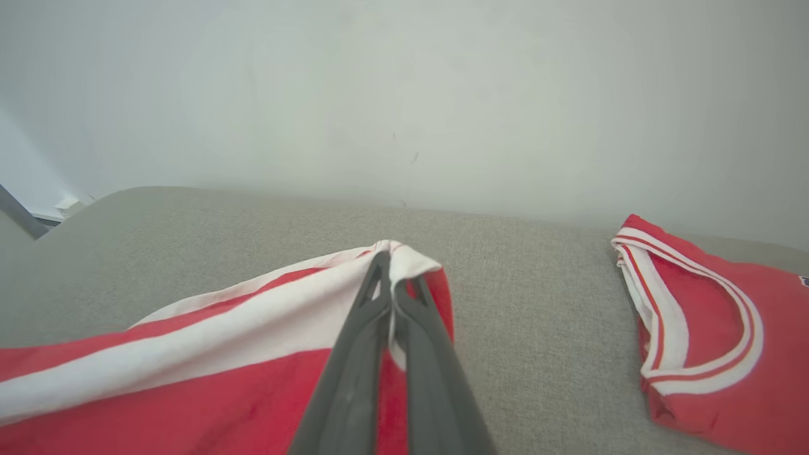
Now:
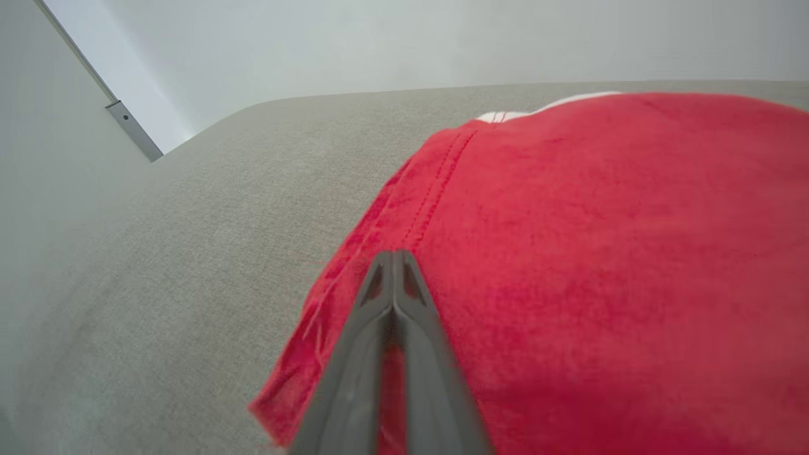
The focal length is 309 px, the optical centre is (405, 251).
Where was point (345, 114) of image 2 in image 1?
[183, 248]
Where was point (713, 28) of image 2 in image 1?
[493, 175]
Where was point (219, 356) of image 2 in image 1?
out of view
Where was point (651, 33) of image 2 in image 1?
[452, 174]
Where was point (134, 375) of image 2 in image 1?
out of view
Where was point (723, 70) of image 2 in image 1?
[505, 203]
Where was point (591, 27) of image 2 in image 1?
[410, 165]
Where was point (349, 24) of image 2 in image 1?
[217, 131]
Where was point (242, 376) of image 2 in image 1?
out of view
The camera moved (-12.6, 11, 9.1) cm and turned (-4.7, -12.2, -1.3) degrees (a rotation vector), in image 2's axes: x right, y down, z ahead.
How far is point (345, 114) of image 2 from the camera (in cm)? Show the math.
Match in image 1: (183, 248)
Lens distortion: small
With the camera's turn undone = (183, 248) rotated by (4.7, 12.2, 1.3) degrees = (270, 220)
Parallax in y = 220 - 114 = 106 px
Pixels from centre = 220 - 251 = -31 px
Depth = (focal length · move down - pixels from centre · move ahead) / parallax = (309 · 11 - (-31) · 9.1) / 106 = (3399 - (-282.1)) / 106 = 3681.1 / 106 = 34.7 cm
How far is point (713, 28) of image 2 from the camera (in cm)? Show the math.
Match in image 1: (493, 175)
Lens distortion: too large to triangulate
Depth by eye ≈ 33.8 cm
